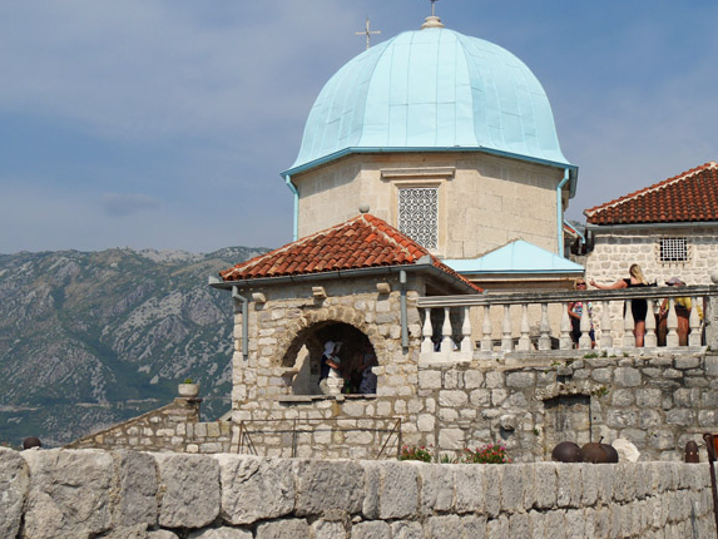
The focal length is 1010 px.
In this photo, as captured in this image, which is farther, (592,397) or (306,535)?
(592,397)

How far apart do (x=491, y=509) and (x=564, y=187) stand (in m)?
18.7

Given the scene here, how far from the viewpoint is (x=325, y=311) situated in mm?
15906

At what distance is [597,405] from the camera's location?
1436 cm

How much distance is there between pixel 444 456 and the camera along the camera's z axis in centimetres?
1476

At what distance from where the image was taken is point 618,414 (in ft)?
46.7

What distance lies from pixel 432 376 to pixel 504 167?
8.03 metres

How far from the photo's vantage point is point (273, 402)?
16295 mm

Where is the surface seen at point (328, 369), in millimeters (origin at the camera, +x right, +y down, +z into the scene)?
(-505, 1683, 17148)

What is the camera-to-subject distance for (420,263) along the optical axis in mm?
14928

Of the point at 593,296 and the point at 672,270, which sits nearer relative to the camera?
the point at 593,296

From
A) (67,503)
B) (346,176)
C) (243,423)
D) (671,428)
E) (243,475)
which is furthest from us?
(346,176)

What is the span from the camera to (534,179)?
22427 mm

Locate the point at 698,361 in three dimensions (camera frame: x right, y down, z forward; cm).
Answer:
(474, 129, 1394)

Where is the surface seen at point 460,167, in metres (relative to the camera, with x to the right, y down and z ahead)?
(2.16, -2.17, 21.44)

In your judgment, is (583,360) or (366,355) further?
(366,355)

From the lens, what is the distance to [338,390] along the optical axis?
15677 millimetres

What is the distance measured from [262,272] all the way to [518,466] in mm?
10488

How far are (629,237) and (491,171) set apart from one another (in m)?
5.70

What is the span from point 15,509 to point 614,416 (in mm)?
12347

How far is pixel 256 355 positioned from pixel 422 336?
2.89 m

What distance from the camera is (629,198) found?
26167 millimetres

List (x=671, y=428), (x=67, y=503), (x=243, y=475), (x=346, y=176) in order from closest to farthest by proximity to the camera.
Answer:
(x=67, y=503) < (x=243, y=475) < (x=671, y=428) < (x=346, y=176)
